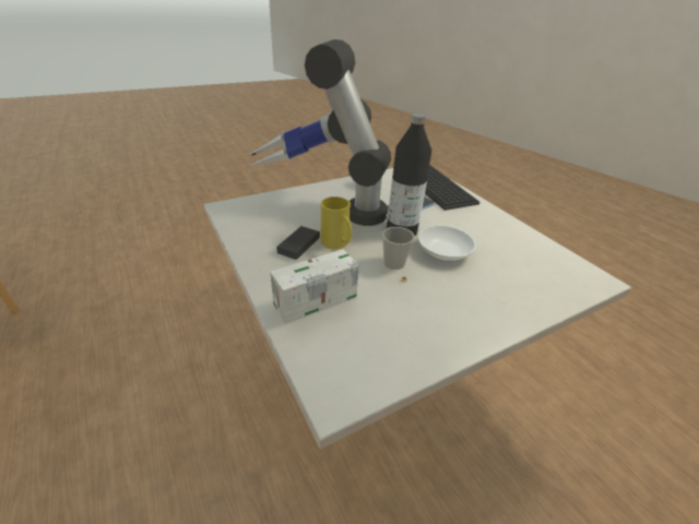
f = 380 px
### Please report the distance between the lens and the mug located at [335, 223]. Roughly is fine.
93 cm

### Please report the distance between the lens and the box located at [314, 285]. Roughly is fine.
75 cm

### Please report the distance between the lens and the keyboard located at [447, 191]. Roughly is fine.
124 cm

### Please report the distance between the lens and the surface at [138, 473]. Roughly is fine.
110 cm

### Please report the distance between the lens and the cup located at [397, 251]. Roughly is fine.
88 cm

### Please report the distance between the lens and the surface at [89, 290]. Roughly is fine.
170 cm

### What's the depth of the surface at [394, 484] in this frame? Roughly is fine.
111 cm

